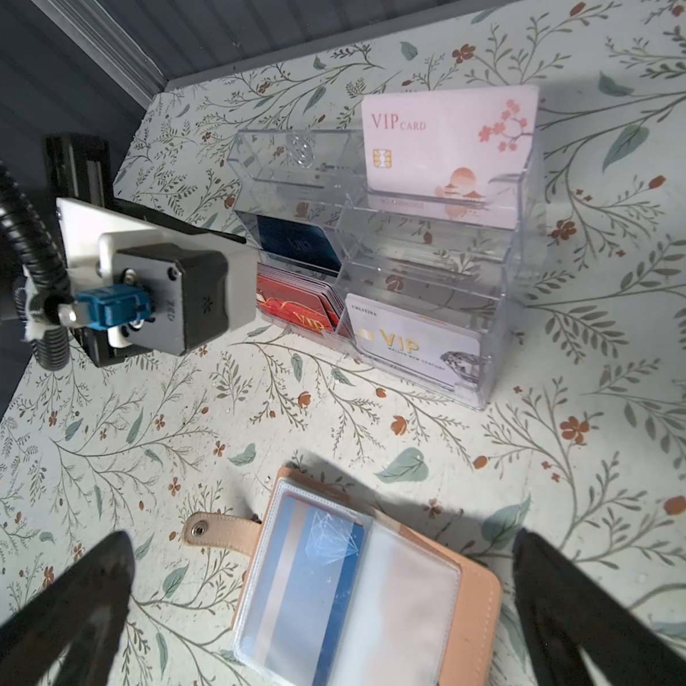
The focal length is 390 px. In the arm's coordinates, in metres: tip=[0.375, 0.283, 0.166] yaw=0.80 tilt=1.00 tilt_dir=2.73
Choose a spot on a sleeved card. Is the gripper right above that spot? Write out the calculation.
Sleeved card: pixel (312, 587)
Where the gripper would land: (453, 538)
Gap right in the picture ≈ -0.081 m
Gap up in the picture ≈ -0.024 m
Picture right, in the arm's axes = (cos(yaw), sin(yaw)) = (cos(0.80), sin(0.80)) = (0.697, 0.717)
Picture up, in the arm's axes = (-sin(yaw), cos(yaw)) = (-0.717, 0.697)
Move = gap right × picture right + gap up × picture up = -0.081 × (0.697, 0.717) + (-0.024) × (-0.717, 0.697) = (-0.039, -0.075) m
Goal = tip + move = (0.375, 0.283) + (-0.039, -0.075) = (0.336, 0.208) m
Length of the move = √((-0.039)² + (-0.075)²) = 0.085 m
Lined up (within 0.02 m)? 0.085 ≥ 0.02, so no
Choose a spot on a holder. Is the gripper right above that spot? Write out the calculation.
Holder: pixel (466, 593)
Where the gripper would land: (453, 538)
Gap right in the picture ≈ 0.009 m
Gap up in the picture ≈ -0.021 m
Picture right, in the arm's axes = (cos(yaw), sin(yaw)) = (cos(0.80), sin(0.80)) = (0.697, 0.717)
Picture up, in the arm's axes = (-sin(yaw), cos(yaw)) = (-0.717, 0.697)
Move = gap right × picture right + gap up × picture up = 0.009 × (0.697, 0.717) + (-0.021) × (-0.717, 0.697) = (0.021, -0.008) m
Goal = tip + move = (0.375, 0.283) + (0.021, -0.008) = (0.396, 0.275) m
Length of the move = √(0.021² + (-0.008)²) = 0.022 m
Lined up (within 0.02 m)? 0.022 ≥ 0.02, so no
